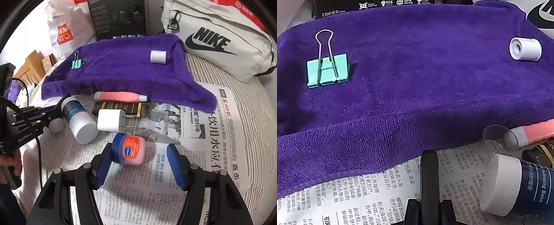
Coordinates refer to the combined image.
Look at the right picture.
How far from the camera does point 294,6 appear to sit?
27.3 cm

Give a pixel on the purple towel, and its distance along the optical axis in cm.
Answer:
(418, 77), 20.3 cm

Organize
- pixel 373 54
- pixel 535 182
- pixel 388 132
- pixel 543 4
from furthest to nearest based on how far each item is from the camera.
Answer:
pixel 543 4 → pixel 373 54 → pixel 388 132 → pixel 535 182

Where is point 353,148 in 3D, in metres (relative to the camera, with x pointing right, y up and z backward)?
(-0.037, -0.020, -0.122)

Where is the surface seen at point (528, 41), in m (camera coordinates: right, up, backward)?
(0.135, 0.093, -0.227)

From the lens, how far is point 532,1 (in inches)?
11.00

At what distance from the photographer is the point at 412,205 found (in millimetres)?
106

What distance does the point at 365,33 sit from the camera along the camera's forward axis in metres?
0.261

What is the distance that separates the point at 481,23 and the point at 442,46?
0.313ft

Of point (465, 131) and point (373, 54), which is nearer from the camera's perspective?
point (465, 131)

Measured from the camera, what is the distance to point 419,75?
0.672 ft

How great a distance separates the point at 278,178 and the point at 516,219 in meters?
0.159

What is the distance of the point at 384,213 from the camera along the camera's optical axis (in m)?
0.118

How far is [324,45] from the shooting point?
0.243 meters

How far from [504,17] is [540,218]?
294 millimetres

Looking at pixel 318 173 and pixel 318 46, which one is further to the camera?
pixel 318 46

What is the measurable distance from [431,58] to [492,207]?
171 mm

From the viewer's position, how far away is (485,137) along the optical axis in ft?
0.484
